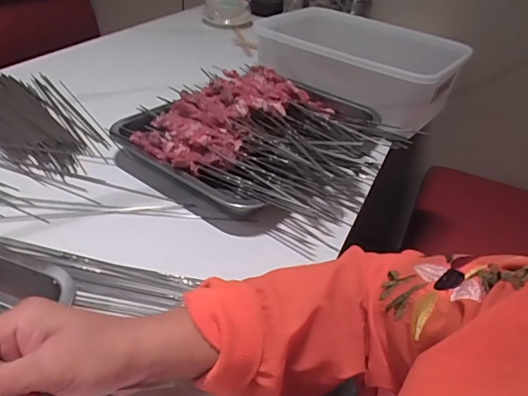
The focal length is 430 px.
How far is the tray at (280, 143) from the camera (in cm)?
63.7
